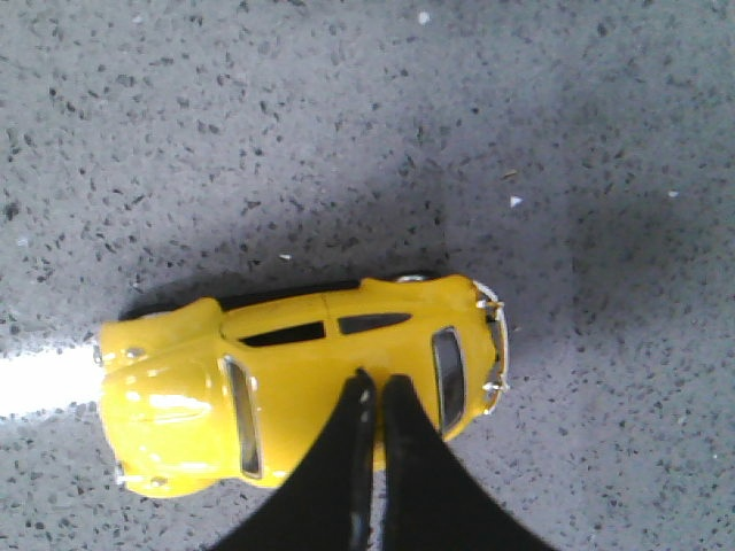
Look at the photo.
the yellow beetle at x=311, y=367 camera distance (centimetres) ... 12.5
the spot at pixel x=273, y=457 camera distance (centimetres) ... 12.4
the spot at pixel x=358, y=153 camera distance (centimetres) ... 16.0
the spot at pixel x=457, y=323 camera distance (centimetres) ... 13.7
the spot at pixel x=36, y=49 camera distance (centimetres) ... 14.2
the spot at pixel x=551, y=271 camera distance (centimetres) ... 17.6
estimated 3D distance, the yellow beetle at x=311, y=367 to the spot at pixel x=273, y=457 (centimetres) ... 2.1
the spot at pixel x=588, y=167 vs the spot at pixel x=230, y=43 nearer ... spot at pixel x=230, y=43
